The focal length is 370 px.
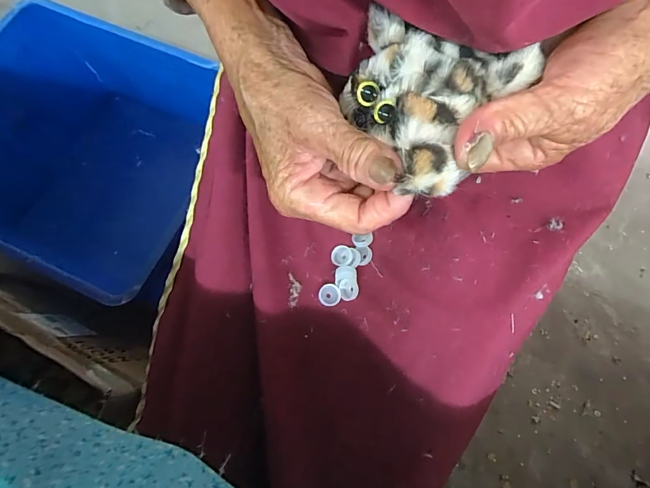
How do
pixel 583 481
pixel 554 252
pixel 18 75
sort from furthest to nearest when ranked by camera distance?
pixel 18 75 > pixel 583 481 > pixel 554 252

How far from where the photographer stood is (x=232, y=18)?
209mm

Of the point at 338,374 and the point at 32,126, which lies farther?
the point at 32,126

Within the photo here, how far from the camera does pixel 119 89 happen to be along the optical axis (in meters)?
1.057

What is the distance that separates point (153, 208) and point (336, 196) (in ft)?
3.187

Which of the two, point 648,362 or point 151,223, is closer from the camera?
point 648,362

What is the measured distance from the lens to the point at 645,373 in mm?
744

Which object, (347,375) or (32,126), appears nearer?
(347,375)

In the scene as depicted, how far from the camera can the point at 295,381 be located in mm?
254

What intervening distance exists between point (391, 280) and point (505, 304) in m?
0.078

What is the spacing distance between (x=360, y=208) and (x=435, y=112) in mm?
62

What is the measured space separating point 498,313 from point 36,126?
1.112m

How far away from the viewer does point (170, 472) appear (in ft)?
0.434

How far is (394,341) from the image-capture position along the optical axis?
9.39 inches

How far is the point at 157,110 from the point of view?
109.5 cm

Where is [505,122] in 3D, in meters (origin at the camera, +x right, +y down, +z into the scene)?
(0.083, -0.055, 0.159)

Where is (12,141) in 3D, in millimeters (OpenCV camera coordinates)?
(-688, -229, 909)

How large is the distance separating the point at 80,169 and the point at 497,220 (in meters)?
1.082

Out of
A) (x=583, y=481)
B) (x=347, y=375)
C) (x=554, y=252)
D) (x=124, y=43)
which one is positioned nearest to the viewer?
(x=554, y=252)

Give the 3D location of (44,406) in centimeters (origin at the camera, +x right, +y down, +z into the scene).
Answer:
(-10.4, 6.1, 15.1)

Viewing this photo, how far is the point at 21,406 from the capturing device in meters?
0.146

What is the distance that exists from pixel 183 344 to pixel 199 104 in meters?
1.002

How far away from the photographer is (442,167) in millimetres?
167
